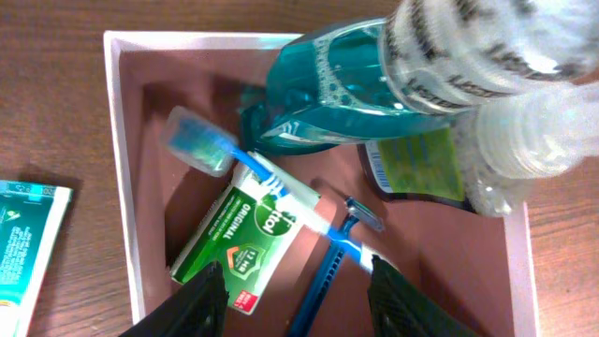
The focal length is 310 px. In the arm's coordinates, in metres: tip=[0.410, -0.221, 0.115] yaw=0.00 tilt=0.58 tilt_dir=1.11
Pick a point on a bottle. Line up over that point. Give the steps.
Bottle: at (372, 79)
Spot straight below the gripper: (255, 233)
Offset right in the image ≈ 0.014 m
Offset up in the image ≈ 0.057 m
Image right, in the arm's axes = (cos(yaw), sin(yaw)) = (cos(0.00), sin(0.00)) = (1.000, 0.000)
Image up, in the arm's axes = (-sin(yaw), cos(yaw)) = (0.000, 1.000)
Move = offset right * image right + offset up * image up = 0.014 * (1.000, 0.000) + 0.057 * (0.000, 1.000) = (0.014, 0.057) m
New position = tip + move = (0.410, -0.221) + (0.014, 0.057) = (0.424, -0.164) m
Length of the move = sqrt(0.014^2 + 0.057^2) = 0.059 m
Lined up to begin with (within 0.02 m)? 0.059 >= 0.02, so no
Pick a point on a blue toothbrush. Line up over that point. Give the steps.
Blue toothbrush: at (202, 145)
Spot straight below the gripper: (255, 233)
Offset right in the image ≈ -0.031 m
Offset up in the image ≈ 0.050 m
Image right, in the arm's axes = (cos(yaw), sin(yaw)) = (cos(0.00), sin(0.00)) = (1.000, 0.000)
Image up, in the arm's axes = (-sin(yaw), cos(yaw)) = (0.000, 1.000)
Move = offset right * image right + offset up * image up = -0.031 * (1.000, 0.000) + 0.050 * (0.000, 1.000) = (-0.031, 0.050) m
New position = tip + move = (0.410, -0.221) + (-0.031, 0.050) = (0.379, -0.171) m
Length of the move = sqrt((-0.031)^2 + 0.050^2) = 0.059 m
Lined up to begin with (within 0.02 m)? 0.059 >= 0.02, so no
